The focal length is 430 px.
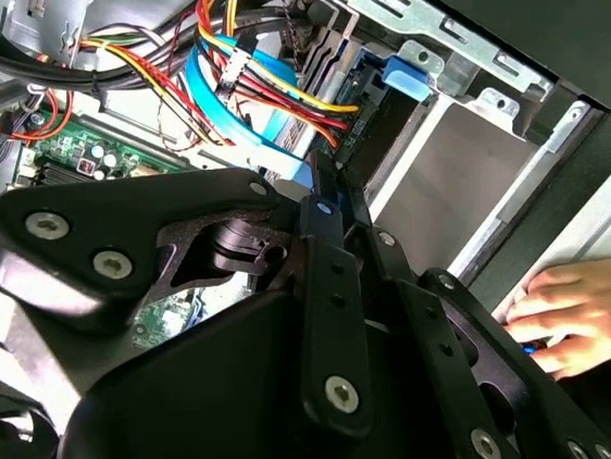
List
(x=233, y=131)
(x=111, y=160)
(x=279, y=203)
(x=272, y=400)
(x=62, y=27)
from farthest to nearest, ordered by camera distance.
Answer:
(x=111, y=160) > (x=62, y=27) > (x=233, y=131) > (x=279, y=203) > (x=272, y=400)

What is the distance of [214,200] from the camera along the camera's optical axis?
9.8 cm

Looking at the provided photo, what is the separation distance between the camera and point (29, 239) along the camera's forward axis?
0.066 meters

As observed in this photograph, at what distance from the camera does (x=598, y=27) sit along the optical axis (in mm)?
134

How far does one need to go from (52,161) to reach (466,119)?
0.278m

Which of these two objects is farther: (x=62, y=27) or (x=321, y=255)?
(x=62, y=27)

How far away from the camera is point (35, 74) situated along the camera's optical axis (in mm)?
213

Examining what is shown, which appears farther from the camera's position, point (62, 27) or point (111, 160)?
point (111, 160)

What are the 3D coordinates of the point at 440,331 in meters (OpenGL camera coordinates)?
(0.028, -0.021, -0.091)

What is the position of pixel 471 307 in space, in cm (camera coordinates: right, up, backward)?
(4.4, -2.1, -11.6)

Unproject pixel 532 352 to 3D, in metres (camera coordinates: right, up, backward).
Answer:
(0.209, -0.114, -0.398)

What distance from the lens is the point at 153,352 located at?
68 millimetres

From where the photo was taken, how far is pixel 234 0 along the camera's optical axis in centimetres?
20.2

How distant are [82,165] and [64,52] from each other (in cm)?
8.9

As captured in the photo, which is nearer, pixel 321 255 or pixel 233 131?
pixel 321 255

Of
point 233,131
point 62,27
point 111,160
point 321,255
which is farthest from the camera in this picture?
point 111,160

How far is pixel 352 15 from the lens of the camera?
18.5cm

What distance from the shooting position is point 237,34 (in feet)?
0.708

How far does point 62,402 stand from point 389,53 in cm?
14.0

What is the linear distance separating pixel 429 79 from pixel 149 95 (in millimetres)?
210

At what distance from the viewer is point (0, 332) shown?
73 mm

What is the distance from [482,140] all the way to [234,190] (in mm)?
172

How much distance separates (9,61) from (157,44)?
8.5cm
